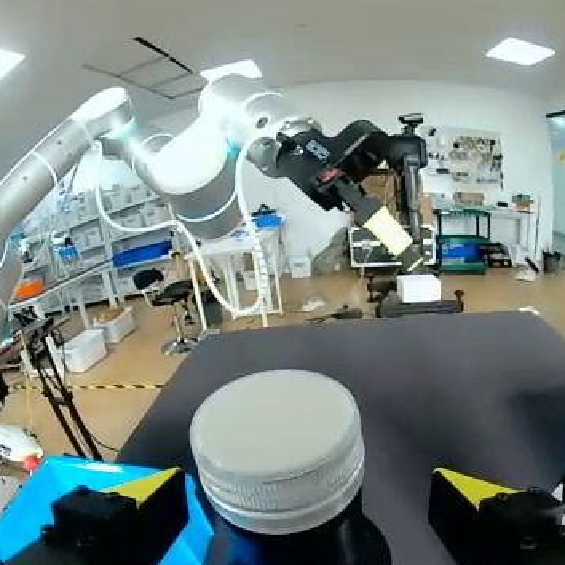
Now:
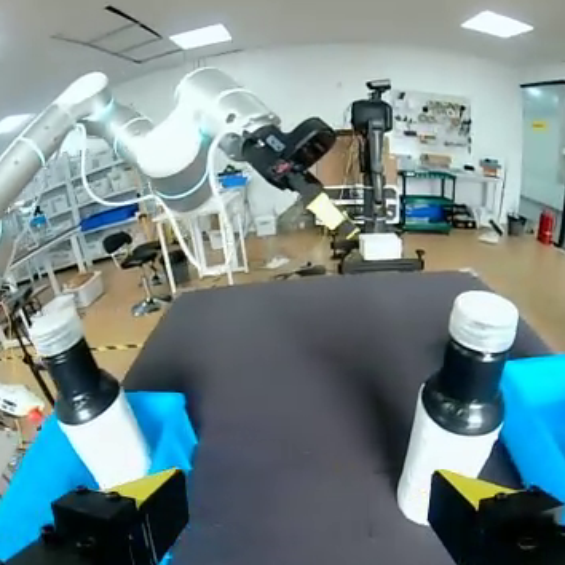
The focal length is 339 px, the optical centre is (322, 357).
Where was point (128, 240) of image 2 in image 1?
[160, 277]
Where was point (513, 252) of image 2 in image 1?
[549, 290]
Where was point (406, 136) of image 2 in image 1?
[439, 174]
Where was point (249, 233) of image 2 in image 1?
[284, 275]
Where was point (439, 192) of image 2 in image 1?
[474, 230]
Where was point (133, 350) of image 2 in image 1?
[158, 390]
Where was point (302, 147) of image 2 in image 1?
[351, 154]
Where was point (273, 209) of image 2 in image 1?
[308, 251]
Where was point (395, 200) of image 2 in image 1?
[431, 240]
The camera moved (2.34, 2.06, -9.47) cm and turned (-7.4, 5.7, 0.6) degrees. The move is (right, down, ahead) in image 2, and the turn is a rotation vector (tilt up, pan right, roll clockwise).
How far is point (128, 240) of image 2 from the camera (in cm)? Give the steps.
Match in image 1: (160, 277)
Lens distortion: too large to triangulate
Depth ≈ 239.4 cm
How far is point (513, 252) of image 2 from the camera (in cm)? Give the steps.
Match in image 1: (549, 290)
Lens distortion: too large to triangulate
Depth ≈ 316.9 cm
